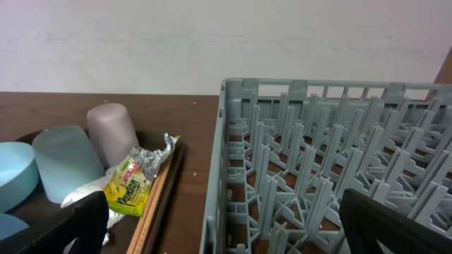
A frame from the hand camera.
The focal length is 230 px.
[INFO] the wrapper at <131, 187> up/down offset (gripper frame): Down by 0.13m.
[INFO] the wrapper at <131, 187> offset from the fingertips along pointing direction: 0.17m.
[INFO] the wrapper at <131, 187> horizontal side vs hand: Left.
